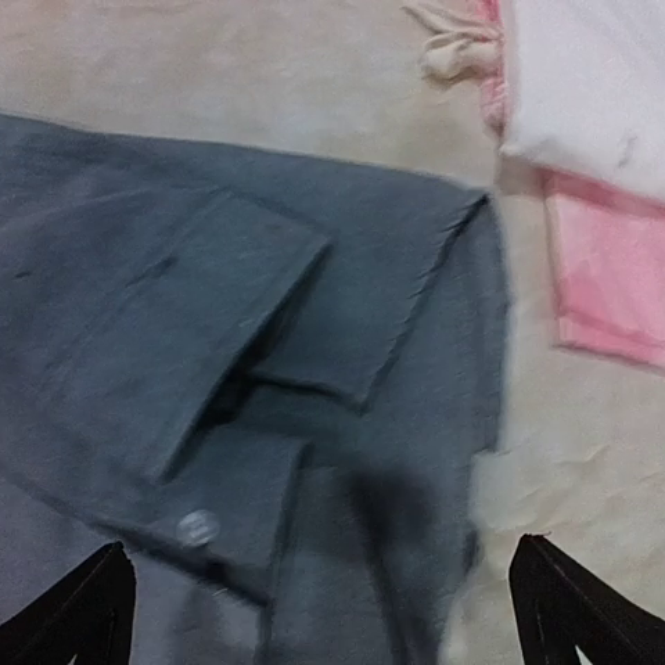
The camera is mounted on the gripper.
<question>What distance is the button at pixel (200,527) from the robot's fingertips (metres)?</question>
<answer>0.074 metres</answer>
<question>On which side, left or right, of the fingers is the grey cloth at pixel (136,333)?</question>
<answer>left</answer>
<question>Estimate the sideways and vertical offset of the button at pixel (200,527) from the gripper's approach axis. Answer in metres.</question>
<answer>left: 0.042 metres, down: 0.039 metres</answer>
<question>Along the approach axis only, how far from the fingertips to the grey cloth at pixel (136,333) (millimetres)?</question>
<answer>91 millimetres</answer>
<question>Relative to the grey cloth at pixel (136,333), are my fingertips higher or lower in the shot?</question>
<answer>lower</answer>
